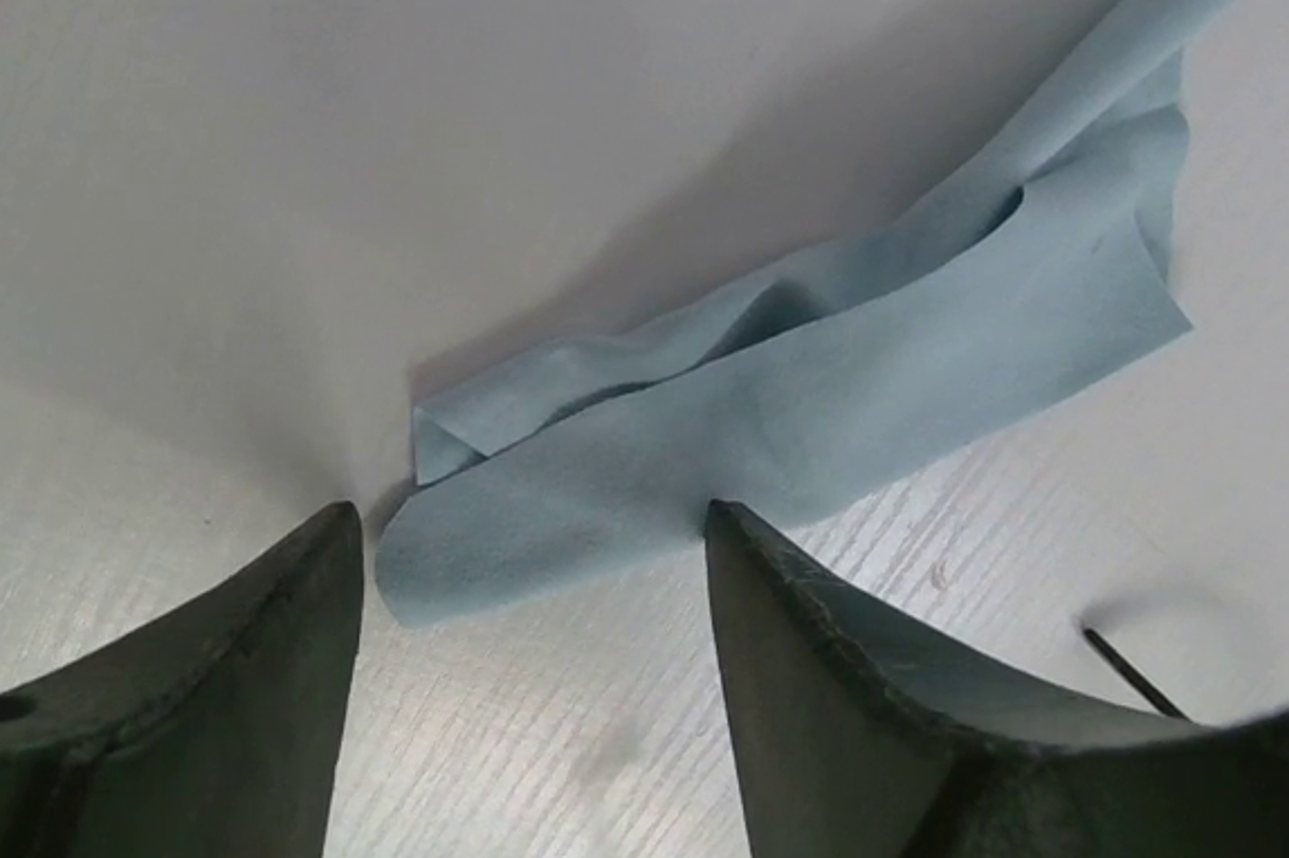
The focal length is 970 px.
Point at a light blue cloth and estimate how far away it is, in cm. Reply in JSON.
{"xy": [933, 326], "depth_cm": 13.9}
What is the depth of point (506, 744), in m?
0.181
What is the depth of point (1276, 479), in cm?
19.3
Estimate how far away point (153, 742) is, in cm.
6.5
